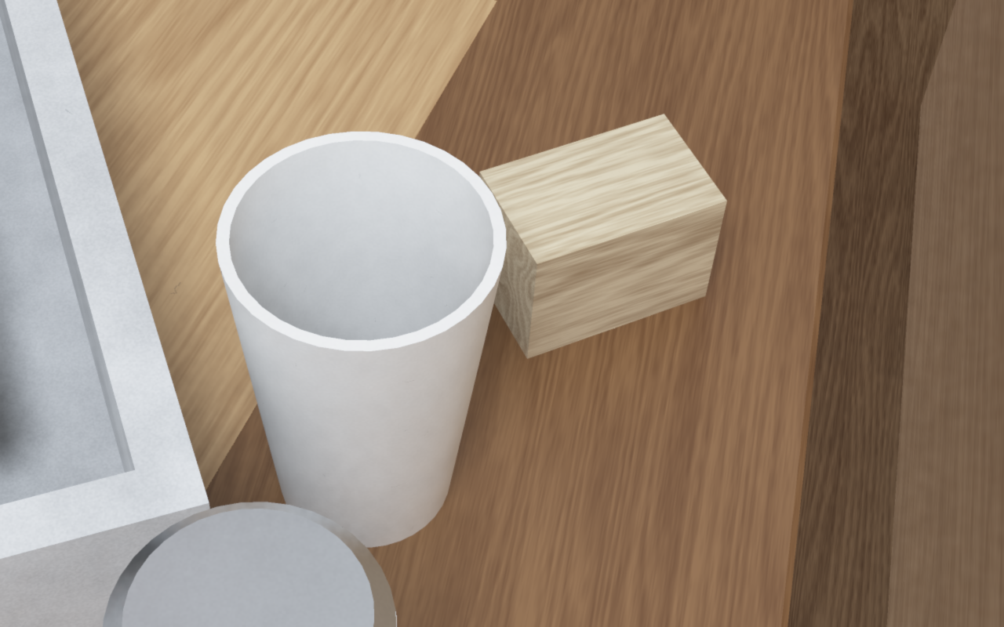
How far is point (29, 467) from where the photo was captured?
19.28 inches

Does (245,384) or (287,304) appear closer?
(287,304)

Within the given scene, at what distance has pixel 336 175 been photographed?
44.4 centimetres

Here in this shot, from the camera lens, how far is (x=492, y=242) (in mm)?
420

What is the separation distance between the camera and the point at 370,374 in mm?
406

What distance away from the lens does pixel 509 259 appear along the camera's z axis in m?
0.512

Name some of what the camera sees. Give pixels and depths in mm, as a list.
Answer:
- cup (362, 277): 471 mm

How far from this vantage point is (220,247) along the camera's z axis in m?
0.413

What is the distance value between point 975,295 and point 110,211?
103.2cm

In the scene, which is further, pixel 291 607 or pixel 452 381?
pixel 452 381

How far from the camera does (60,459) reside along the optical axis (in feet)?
1.614

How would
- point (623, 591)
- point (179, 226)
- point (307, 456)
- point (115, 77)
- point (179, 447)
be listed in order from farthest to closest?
point (115, 77) → point (179, 226) → point (623, 591) → point (307, 456) → point (179, 447)

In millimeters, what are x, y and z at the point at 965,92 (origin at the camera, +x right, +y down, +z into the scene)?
(419, -200, 1609)

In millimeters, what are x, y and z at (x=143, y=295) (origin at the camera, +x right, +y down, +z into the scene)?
(-88, -4, 438)

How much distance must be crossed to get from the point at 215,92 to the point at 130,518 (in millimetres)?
223

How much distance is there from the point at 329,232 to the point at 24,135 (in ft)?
0.519

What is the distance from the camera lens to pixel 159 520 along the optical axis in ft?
1.314

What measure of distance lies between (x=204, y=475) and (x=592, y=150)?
146 millimetres
